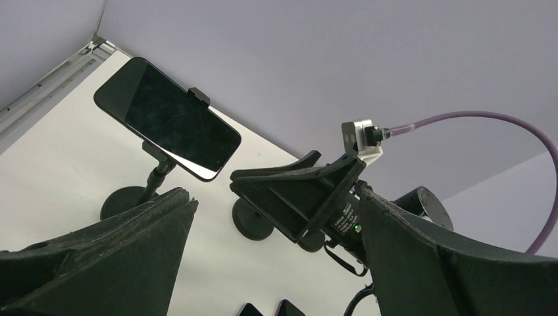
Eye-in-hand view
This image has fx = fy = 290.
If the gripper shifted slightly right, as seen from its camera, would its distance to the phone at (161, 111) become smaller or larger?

Larger

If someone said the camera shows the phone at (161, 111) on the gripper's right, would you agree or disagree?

Disagree

